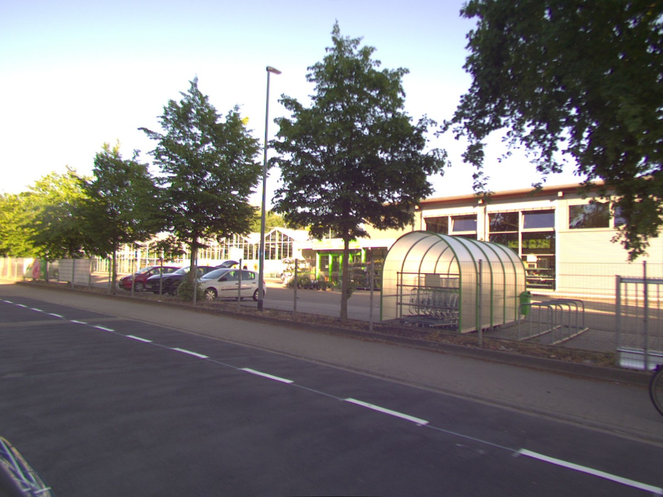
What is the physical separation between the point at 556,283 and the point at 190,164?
11809mm

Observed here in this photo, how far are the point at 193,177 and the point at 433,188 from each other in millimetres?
10098

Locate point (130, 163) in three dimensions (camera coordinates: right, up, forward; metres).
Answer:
(-9.32, 3.82, 19.33)

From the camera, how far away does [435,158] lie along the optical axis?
1040 centimetres

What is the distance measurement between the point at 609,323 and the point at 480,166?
9009mm

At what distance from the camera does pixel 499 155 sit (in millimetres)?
7911

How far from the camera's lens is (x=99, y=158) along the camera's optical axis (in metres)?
20.5

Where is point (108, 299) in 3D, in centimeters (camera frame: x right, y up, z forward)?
(-989, -219, 1852)

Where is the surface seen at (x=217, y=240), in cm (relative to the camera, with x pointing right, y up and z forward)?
(-435, 32, 1588)

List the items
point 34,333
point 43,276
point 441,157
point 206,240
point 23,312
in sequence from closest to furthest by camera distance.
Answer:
point 34,333
point 441,157
point 23,312
point 206,240
point 43,276

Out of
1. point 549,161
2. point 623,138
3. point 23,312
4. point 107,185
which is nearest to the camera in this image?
point 549,161

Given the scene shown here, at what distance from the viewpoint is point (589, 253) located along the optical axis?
24.3 meters

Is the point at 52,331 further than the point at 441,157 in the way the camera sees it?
No

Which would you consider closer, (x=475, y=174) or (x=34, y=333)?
(x=475, y=174)

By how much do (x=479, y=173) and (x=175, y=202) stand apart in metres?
10.6

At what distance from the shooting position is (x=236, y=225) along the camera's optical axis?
51.6ft

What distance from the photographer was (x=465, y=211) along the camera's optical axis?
29459 millimetres

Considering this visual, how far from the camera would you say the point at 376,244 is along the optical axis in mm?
29838

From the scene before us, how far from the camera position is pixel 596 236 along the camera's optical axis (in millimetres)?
24131

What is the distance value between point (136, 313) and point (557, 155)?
40.9 feet

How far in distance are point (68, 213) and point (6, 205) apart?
15.3m

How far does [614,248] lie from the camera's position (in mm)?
23553

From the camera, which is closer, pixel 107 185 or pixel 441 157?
pixel 441 157
